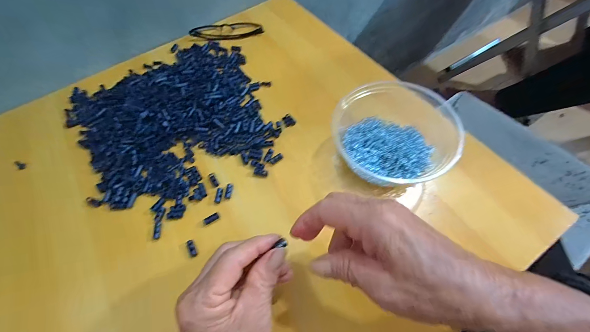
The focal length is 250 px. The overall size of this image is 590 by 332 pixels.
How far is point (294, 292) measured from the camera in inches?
10.13

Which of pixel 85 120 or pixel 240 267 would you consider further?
pixel 85 120

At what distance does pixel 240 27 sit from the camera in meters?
0.477

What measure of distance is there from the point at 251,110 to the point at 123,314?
0.284 meters

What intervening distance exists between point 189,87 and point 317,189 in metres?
0.255

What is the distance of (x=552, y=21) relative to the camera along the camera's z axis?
0.663 meters

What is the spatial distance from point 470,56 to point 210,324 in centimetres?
125.2

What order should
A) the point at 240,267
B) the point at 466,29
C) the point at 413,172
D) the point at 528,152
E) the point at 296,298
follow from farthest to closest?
the point at 466,29 > the point at 528,152 > the point at 413,172 > the point at 296,298 > the point at 240,267

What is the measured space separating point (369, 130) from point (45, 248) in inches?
16.32

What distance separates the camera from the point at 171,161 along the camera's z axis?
0.337m

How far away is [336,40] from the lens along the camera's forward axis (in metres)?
0.441

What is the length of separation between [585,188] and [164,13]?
954 millimetres

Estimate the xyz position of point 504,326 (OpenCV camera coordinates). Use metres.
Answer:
(0.116, 0.089, 0.139)

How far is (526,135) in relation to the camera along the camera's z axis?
0.600 metres

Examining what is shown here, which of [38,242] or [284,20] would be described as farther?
[284,20]

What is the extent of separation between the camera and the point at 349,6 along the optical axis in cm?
66.9

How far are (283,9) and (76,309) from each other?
0.551m

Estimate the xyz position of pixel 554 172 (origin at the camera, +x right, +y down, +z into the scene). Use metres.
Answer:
(0.593, 0.014, 0.574)

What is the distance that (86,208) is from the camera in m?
0.315

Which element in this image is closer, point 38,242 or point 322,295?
point 322,295

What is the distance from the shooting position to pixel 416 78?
967 millimetres

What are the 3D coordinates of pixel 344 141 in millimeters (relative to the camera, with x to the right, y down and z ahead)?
(61, -30, 313)

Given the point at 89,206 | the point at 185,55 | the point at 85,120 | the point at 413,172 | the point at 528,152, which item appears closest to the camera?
the point at 413,172
